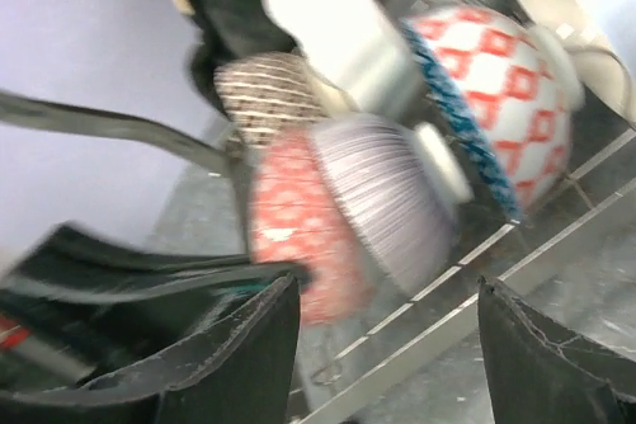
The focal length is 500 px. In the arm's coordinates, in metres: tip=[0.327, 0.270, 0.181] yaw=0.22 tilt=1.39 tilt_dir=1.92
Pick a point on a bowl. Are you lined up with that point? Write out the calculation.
Bowl: pixel (504, 86)
Spot straight below the gripper: (577, 373)
Offset right in the image ≈ 0.025 m (as if seen from straight overhead; perspective puts the point's pixel left of the landing spot)
Offset up in the image ≈ 0.104 m
Image right, in the arm's axes = (cos(yaw), sin(yaw)) = (cos(0.22), sin(0.22)) = (0.976, 0.218)
Image up, in the arm's axes = (-sin(yaw), cos(yaw)) = (-0.218, 0.976)
Move = offset right * image right + offset up * image up = 0.025 * (0.976, 0.218) + 0.104 * (-0.218, 0.976) = (0.002, 0.107) m
New position = tip + move = (0.327, 0.270) + (0.002, 0.107) = (0.329, 0.377) m
Length of the move = sqrt(0.002^2 + 0.107^2) = 0.107 m
Lined up (within 0.02 m)? 0.107 >= 0.02, so no
